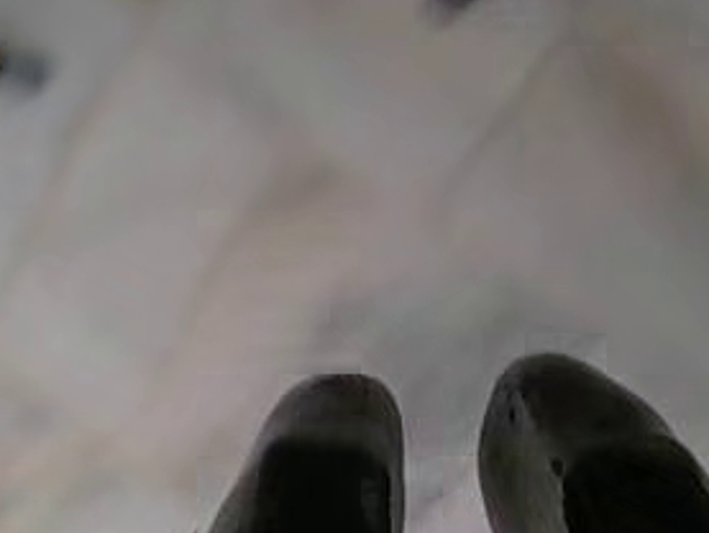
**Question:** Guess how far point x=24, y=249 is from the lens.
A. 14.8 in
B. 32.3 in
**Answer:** B. 32.3 in

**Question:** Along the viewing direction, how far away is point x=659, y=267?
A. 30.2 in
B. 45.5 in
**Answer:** A. 30.2 in

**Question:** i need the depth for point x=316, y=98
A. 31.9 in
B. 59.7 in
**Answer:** A. 31.9 in

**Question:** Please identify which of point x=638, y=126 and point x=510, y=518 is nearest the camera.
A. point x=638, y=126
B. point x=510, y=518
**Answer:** B. point x=510, y=518

